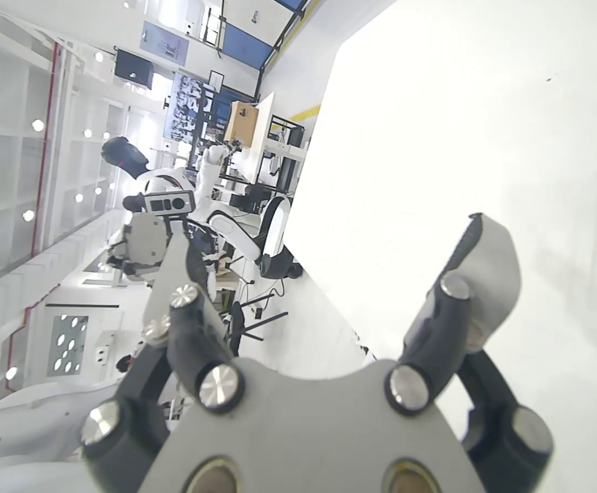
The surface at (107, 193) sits 603.4 cm from the camera.
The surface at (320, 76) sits 216.3 cm from the camera.
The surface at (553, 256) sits 18.7 cm from the camera.
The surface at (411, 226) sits 32.7 cm from the camera.
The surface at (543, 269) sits 19.2 cm from the camera.
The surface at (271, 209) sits 176.5 cm from the camera.
